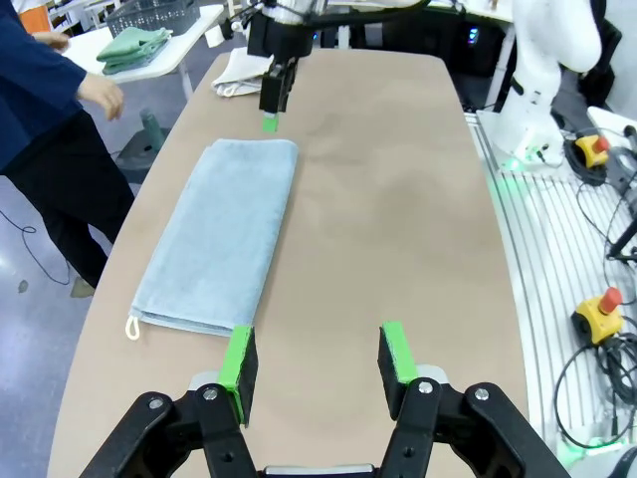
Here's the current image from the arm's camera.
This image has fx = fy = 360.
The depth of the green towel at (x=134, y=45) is 854 millimeters.
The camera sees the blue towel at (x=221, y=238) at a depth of 509 millimeters.
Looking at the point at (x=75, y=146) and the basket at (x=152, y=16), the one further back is the basket at (x=152, y=16).
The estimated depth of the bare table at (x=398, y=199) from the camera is 546 millimeters.
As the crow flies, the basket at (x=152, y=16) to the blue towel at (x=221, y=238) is 947 millimeters.
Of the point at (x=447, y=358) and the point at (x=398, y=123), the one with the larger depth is the point at (x=398, y=123).
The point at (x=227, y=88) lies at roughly 737 millimeters from the camera.
